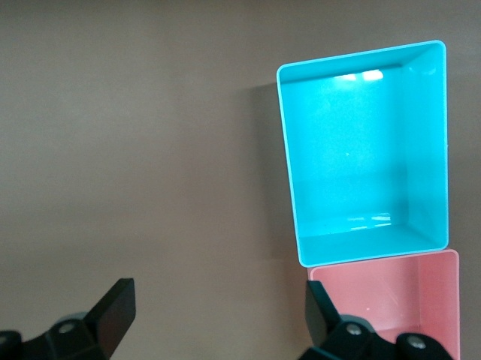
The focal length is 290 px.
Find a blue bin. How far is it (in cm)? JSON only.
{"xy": [364, 121], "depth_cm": 52.2}
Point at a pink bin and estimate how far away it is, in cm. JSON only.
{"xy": [403, 294], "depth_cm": 58.1}
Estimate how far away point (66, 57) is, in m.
0.513
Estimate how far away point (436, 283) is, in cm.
52.3
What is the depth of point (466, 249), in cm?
56.0
